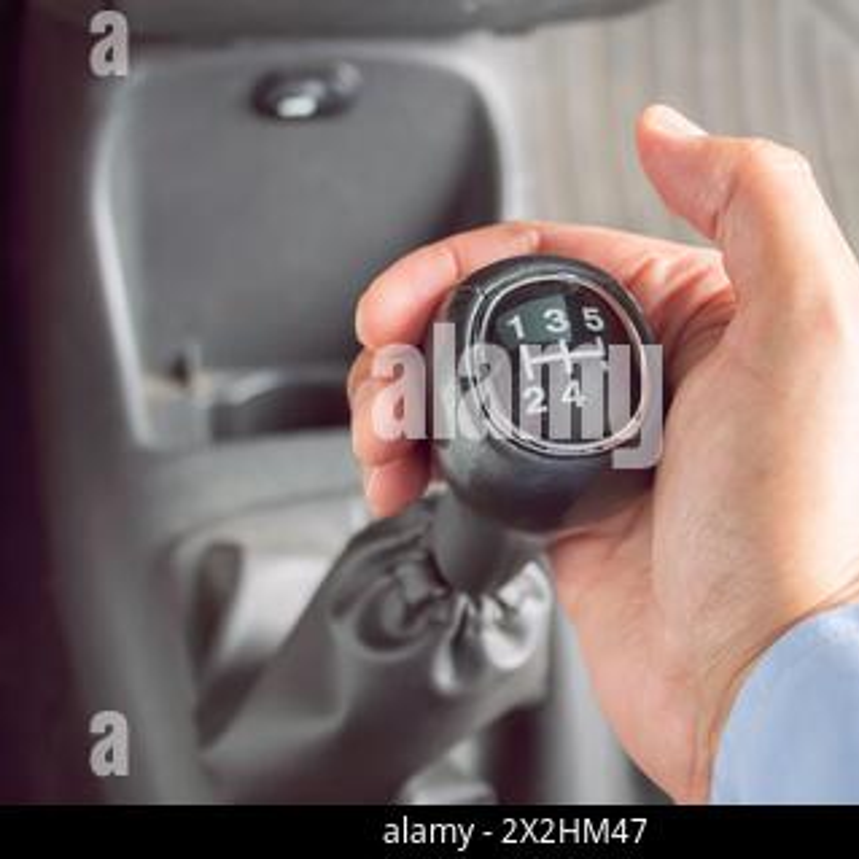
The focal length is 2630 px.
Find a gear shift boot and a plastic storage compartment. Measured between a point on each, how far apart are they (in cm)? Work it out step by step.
Gear shift boot: at (383, 674), depth ≈ 67.2 cm
Plastic storage compartment: at (278, 230), depth ≈ 78.7 cm
Offset across the image ≈ 12.8 cm
Depth offset = 78.7 − 67.2 = 11.5 cm
Total distance = √(offset across the image² + depth offset²) = √(12.8² + 11.5²) = 17.2 cm
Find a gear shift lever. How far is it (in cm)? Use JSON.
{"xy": [456, 547], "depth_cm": 63.6}
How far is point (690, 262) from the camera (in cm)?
63.3
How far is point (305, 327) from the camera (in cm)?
80.6
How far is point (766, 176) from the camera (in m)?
0.581
